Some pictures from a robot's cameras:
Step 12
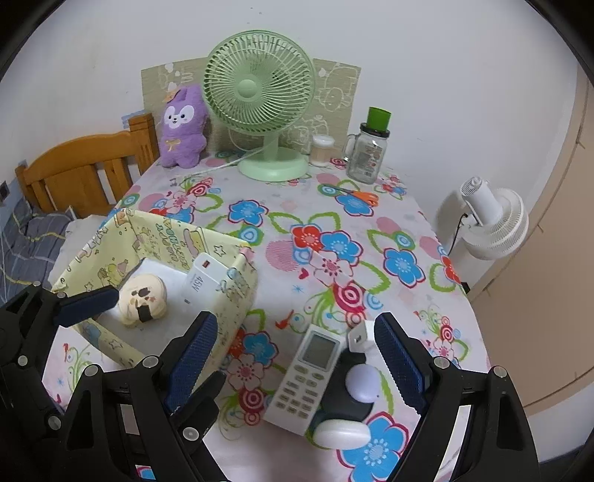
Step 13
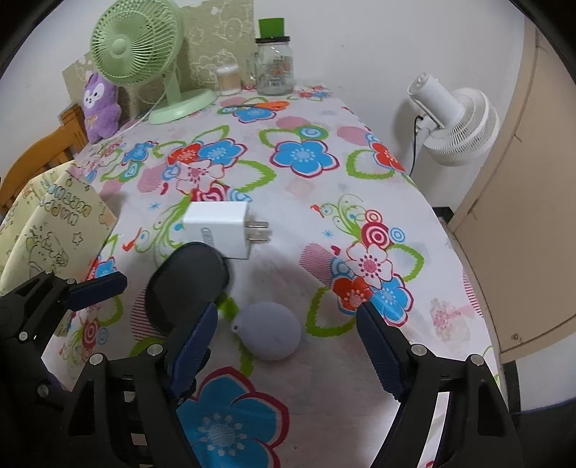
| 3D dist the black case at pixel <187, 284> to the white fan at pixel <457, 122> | 26.6 in |
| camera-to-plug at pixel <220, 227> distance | 5.7 in |
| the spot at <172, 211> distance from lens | 8.1 in |
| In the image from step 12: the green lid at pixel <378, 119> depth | 16.1 in |
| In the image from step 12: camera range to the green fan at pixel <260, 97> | 12.3 in |
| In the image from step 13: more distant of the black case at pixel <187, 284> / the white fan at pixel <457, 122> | the white fan |
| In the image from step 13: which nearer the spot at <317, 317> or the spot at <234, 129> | the spot at <317, 317> |
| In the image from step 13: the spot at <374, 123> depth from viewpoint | 23.9 in |
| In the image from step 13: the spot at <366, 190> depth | 8.4 in |
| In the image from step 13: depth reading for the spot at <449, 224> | 41.5 in |
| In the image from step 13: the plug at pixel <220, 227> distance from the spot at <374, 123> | 27.2 in |
